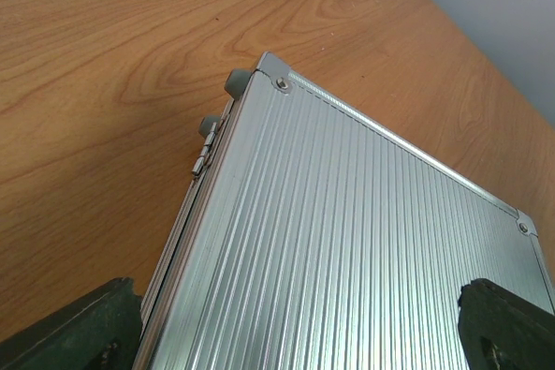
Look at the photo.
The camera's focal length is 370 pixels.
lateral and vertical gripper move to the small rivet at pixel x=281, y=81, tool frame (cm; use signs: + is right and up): -0.9, 3.9
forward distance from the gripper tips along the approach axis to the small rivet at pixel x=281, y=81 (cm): 9.5
